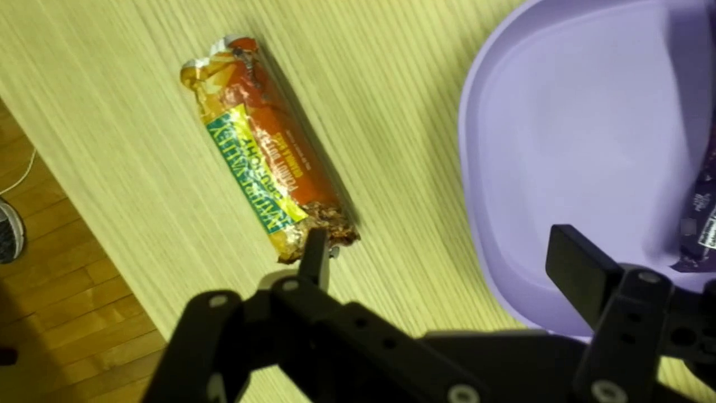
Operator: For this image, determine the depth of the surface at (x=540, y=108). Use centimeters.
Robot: Relative to the camera, the surface at (x=540, y=108) sits at a depth of 21.9 cm.
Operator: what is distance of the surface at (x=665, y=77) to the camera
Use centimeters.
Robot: In camera coordinates, the surface at (x=665, y=77) has a depth of 21.1 cm.
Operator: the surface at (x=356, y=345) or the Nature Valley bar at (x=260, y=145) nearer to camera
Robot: In this photo, of the surface at (x=356, y=345) and the Nature Valley bar at (x=260, y=145), the one closer to the camera is the surface at (x=356, y=345).
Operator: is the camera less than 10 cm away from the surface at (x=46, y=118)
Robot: No.
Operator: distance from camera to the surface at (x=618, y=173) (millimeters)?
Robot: Measured from the camera, the surface at (x=618, y=173) is 225 mm away.
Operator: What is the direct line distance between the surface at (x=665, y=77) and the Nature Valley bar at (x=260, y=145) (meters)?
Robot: Straight-line distance, the surface at (x=665, y=77) to the Nature Valley bar at (x=260, y=145): 0.212 m.
